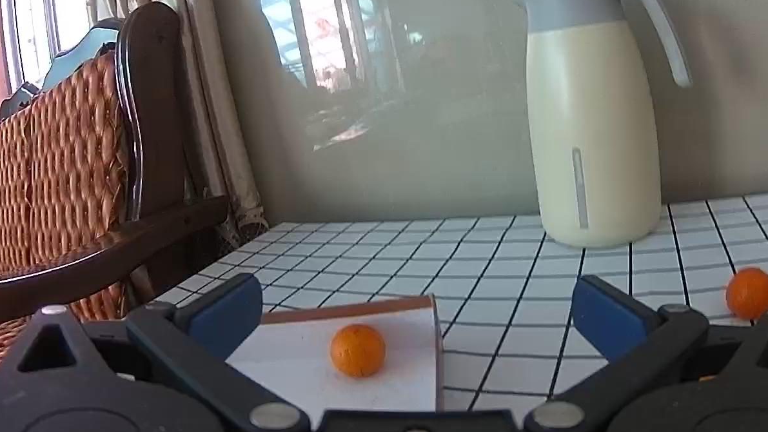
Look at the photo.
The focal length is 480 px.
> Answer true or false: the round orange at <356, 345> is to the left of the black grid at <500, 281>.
true
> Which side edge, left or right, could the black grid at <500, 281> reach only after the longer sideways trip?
left
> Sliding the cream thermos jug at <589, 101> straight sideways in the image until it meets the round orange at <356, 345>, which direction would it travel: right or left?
left
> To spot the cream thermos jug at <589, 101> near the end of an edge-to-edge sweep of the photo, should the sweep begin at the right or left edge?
left
